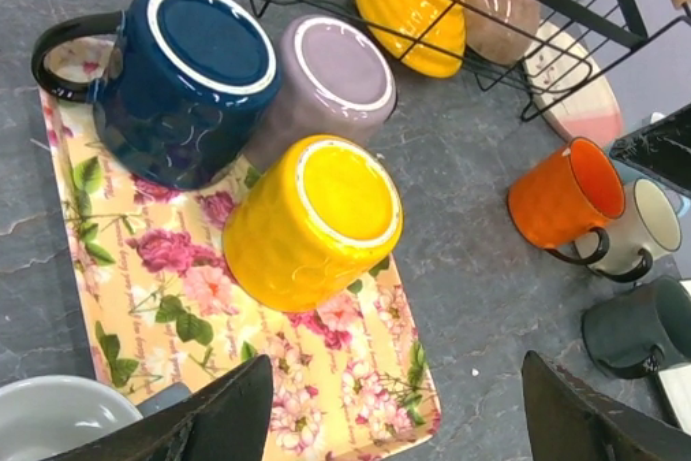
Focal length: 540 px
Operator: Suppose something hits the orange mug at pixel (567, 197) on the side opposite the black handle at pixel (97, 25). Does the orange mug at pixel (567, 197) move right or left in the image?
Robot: Left
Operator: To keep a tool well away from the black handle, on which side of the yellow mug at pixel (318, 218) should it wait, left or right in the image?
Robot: Right
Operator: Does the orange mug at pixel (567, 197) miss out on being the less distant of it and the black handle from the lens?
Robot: Yes
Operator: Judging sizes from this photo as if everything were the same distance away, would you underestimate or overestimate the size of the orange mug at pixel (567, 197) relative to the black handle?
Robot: Underestimate
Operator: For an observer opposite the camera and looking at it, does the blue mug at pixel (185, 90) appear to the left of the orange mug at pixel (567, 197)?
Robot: No
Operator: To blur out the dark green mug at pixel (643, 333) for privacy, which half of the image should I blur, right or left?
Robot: Right
